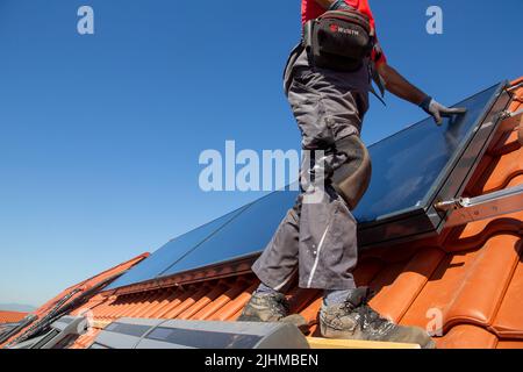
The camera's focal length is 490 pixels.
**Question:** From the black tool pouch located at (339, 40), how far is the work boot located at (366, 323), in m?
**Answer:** 0.86m.

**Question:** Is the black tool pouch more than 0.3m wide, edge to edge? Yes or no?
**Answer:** No.

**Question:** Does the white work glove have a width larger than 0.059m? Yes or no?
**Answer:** Yes.

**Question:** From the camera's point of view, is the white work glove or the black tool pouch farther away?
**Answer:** The white work glove.

